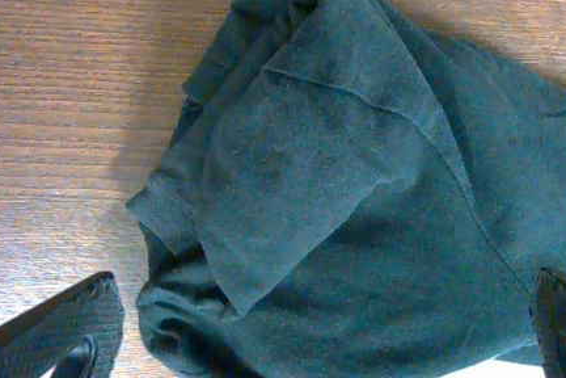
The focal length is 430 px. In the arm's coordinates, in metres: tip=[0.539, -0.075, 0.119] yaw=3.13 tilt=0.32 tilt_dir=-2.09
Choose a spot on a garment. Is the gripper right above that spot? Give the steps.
Garment: at (342, 155)
Going straight down, the gripper lands at: (295, 188)
Gap right in the image ≈ 0.020 m
Gap up in the image ≈ 0.013 m
Image right, in the arm's axes = (cos(yaw), sin(yaw)) = (cos(3.13), sin(3.13)) = (-1.000, 0.012)
Image up, in the arm's axes = (-sin(yaw), cos(yaw)) = (-0.012, -1.000)
Move = gap right × image right + gap up × image up = 0.020 × (-1.000, 0.012) + 0.013 × (-0.012, -1.000) = (-0.020, -0.013) m
Goal = tip + move = (0.539, -0.075) + (-0.020, -0.013) = (0.519, -0.088) m
Length of the move = √((-0.020)² + (-0.013)²) = 0.024 m
Lined up (within 0.02 m)? 0.024 ≥ 0.02, so no
